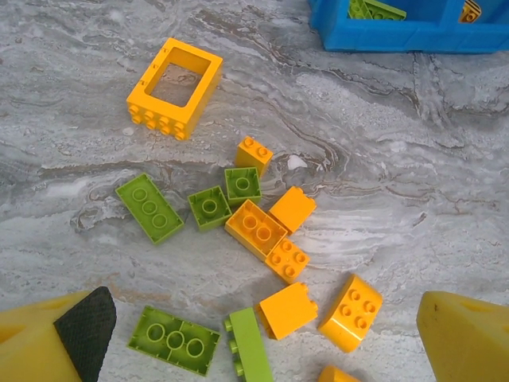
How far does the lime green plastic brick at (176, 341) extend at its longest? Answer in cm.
6.2 cm

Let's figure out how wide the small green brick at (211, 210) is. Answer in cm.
3.3 cm

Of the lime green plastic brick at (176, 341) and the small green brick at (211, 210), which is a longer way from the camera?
the small green brick

